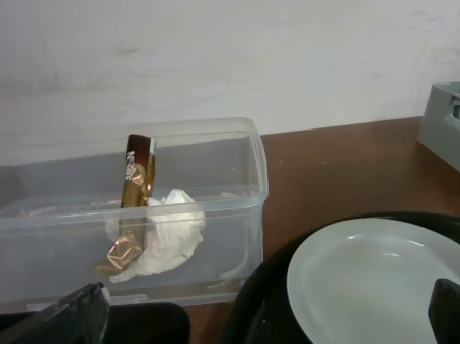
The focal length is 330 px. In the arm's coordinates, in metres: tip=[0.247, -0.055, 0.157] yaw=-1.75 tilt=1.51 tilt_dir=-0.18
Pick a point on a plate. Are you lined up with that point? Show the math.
Plate: at (369, 263)
Going straight down, the gripper lands: below the image
Gap right in the image ≈ 0.095 m
Gap up in the image ≈ 0.181 m
Image right, in the arm's axes = (cos(yaw), sin(yaw)) = (cos(-1.75), sin(-1.75)) = (-0.178, -0.984)
Image up, in the arm's axes = (-sin(yaw), cos(yaw)) = (0.984, -0.178)
Move = gap right × image right + gap up × image up = 0.095 × (-0.178, -0.984) + 0.181 × (0.984, -0.178) = (0.161, -0.126) m
Goal = tip + move = (0.247, -0.055) + (0.161, -0.126) = (0.408, -0.181) m
Distance to move = √(0.161² + (-0.126)²) = 0.204 m
Lined up (within 0.02 m)? 0.204 ≥ 0.02, so no
